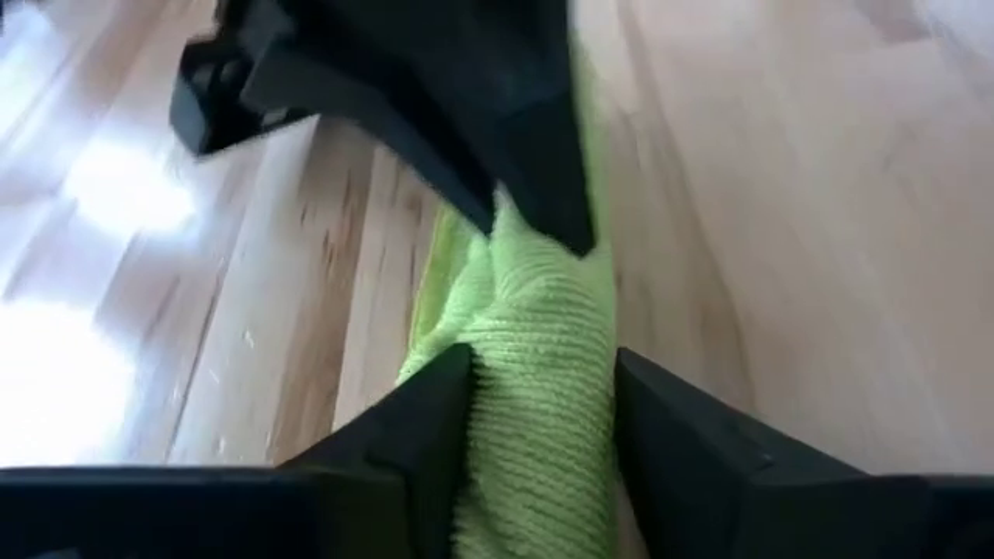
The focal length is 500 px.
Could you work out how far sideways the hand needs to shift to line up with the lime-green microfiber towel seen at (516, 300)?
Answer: 0.7 cm to the left.
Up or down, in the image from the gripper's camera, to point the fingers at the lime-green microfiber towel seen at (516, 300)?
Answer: Up.
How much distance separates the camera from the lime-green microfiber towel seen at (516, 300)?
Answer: 10.2 cm.
